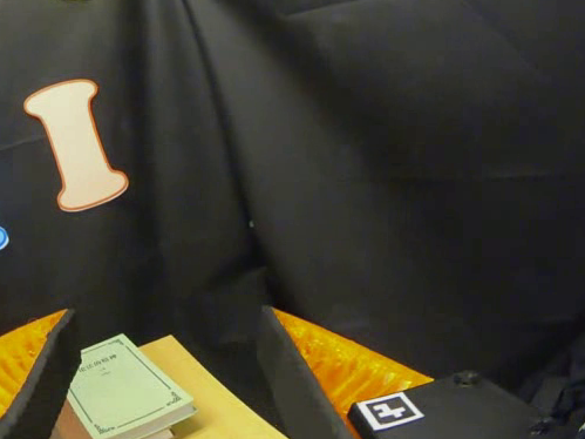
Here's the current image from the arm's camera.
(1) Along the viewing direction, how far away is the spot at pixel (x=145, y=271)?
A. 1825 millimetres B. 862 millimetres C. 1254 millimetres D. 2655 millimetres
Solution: B
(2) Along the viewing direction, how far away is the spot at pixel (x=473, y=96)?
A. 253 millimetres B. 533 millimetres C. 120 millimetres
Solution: B
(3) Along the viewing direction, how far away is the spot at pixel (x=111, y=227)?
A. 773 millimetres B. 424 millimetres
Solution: A
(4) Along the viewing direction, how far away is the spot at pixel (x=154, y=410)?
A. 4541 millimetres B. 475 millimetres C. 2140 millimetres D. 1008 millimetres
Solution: B
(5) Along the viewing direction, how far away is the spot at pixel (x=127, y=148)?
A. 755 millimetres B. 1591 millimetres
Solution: A
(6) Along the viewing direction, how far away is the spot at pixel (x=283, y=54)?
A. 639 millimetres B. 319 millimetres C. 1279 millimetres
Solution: A
